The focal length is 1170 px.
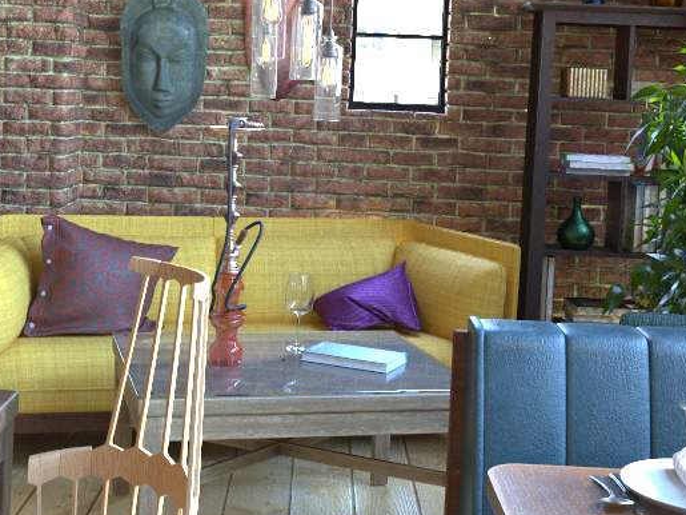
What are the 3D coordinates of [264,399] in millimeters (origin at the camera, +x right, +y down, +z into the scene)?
(-204, 364, 3093)

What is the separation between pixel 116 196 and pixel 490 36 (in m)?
1.72

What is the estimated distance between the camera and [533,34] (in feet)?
15.7

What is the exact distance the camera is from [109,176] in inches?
195

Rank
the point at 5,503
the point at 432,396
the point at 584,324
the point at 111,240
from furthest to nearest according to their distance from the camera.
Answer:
1. the point at 111,240
2. the point at 432,396
3. the point at 584,324
4. the point at 5,503

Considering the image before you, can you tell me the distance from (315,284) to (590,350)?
2.30 m

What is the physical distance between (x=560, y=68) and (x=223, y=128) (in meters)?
2.14

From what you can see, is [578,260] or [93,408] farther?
[578,260]

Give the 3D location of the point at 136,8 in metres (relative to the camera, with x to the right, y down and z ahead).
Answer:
(-0.86, -1.03, 4.76)

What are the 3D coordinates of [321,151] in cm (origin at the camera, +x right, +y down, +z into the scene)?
(-9, -45, 494)

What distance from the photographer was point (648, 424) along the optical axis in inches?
96.7

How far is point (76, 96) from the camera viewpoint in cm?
472

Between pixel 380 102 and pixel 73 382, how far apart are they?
1888mm

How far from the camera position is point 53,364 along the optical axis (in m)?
3.91

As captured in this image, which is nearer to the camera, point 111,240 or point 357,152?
point 111,240

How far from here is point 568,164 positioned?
4699 millimetres

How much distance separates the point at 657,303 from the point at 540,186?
918 millimetres

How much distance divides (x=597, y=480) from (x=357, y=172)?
3.03 m

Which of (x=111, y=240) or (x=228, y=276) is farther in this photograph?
(x=111, y=240)

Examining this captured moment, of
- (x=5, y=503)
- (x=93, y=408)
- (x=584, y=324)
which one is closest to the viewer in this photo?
(x=5, y=503)

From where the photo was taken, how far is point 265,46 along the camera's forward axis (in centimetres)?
323

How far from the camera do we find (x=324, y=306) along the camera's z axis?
4.55 metres

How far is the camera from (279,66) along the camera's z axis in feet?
15.9
